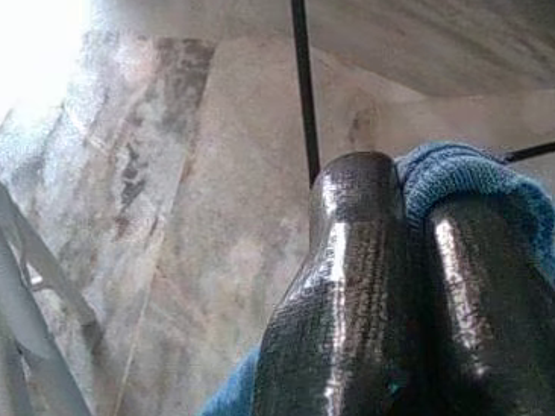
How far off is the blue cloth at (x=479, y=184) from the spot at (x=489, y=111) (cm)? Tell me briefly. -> 98.9 cm
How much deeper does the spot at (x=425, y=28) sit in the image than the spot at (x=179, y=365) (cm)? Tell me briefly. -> 32.9 cm more distance.
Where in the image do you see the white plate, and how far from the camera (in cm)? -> I don't see any white plate in this image.
